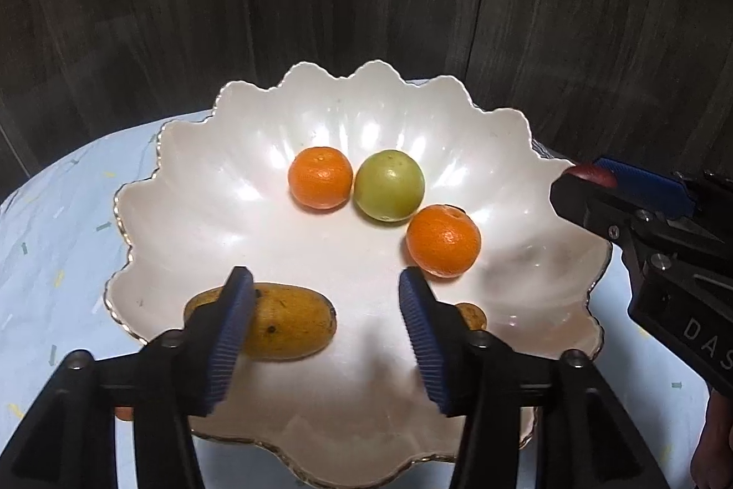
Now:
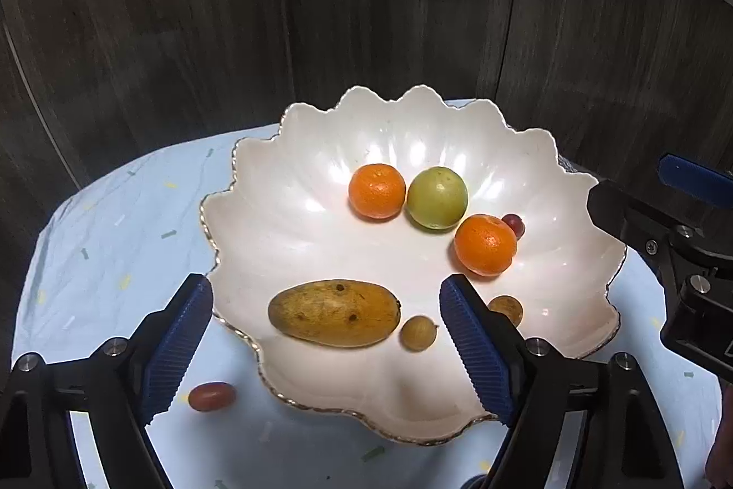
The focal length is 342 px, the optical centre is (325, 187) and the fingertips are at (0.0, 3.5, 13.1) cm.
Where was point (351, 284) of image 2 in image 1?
[272, 289]
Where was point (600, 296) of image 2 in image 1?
[579, 305]
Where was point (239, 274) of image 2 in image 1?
[154, 273]
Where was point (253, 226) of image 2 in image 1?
[178, 218]
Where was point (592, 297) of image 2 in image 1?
[570, 306]
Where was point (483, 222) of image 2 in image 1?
[439, 214]
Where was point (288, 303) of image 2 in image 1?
[197, 309]
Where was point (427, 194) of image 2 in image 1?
[376, 181]
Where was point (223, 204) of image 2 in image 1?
[141, 194]
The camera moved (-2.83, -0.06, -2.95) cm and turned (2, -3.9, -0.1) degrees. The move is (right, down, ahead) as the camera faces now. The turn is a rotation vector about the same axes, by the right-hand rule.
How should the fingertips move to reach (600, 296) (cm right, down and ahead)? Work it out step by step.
In image 1: (579, 305)
Lens distortion: too large to triangulate
Depth by eye ≈ 15.1 cm
Right of the camera ≈ 16.9 cm
Down from the camera ≈ 6.7 cm
Offset = (right, down, depth) − fingertips = (16.9, 6.7, 15.1) − (0.0, 3.5, 13.1) = (16.9, 3.2, 2.0) cm
Would the fingertips close on that exact spot? no
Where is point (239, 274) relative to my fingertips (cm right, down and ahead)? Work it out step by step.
In image 1: (154, 273)
Lens distortion: too large to triangulate
Depth by eye ≈ 19.6 cm
Right of the camera ≈ -5.2 cm
Down from the camera ≈ 5.2 cm
Offset = (right, down, depth) − fingertips = (-5.2, 5.2, 19.6) − (0.0, 3.5, 13.1) = (-5.2, 1.7, 6.5) cm
Would the fingertips close on that exact spot? no
